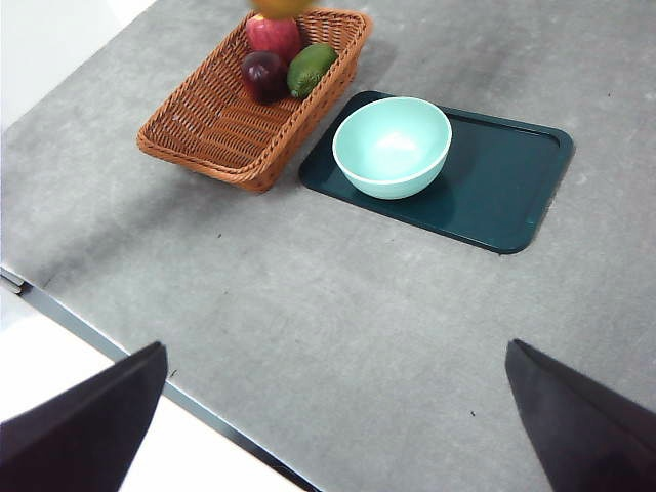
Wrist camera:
Depth of the desk @ <359, 308> from the viewer?
Answer:
about 44 cm
Estimate the distance between the camera and the spot at <286, 359>.
Answer:
about 42 cm
the depth at the plate @ <502, 195>?
Answer:
about 46 cm
What's the depth to the bowl @ <393, 146>?
Answer:
about 51 cm
Which is nearest the camera out of the spot at <142, 140> and the spot at <96, 167>?
Answer:
the spot at <142, 140>
